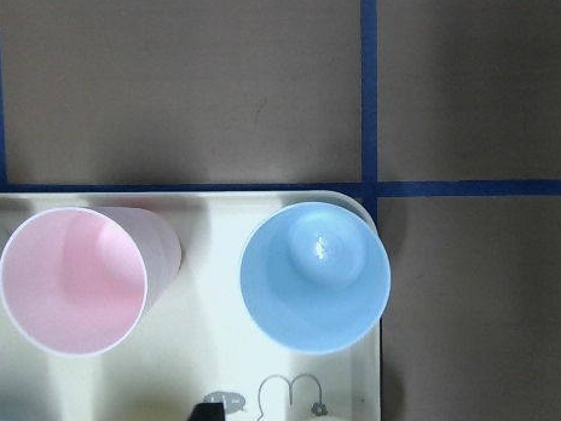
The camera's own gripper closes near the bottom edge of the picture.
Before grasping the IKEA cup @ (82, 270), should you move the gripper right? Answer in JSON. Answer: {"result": false}
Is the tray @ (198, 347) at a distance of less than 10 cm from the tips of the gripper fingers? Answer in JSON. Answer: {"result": false}
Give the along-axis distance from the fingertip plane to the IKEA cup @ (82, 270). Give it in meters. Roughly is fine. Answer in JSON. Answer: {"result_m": 0.17}
